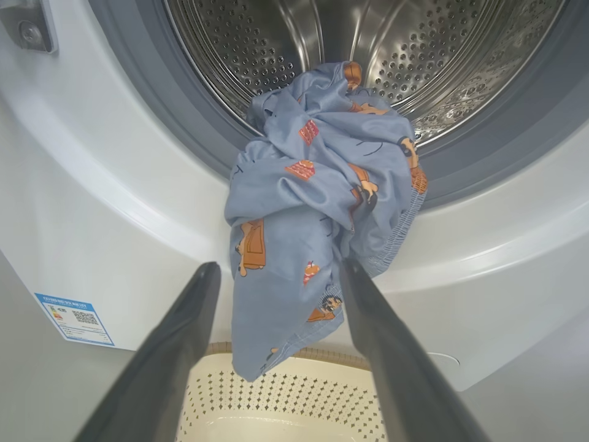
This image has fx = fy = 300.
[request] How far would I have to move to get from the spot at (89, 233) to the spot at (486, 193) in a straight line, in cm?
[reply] It's about 31.9 centimetres.
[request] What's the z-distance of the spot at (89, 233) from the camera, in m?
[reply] 0.245 metres.
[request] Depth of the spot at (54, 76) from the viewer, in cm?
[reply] I'd say 17.8 centimetres.
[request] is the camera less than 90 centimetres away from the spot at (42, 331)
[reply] Yes
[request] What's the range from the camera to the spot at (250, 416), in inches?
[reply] Its depth is about 14.8 inches.
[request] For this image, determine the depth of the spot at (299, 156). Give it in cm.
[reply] The spot at (299, 156) sits about 20.1 centimetres away.
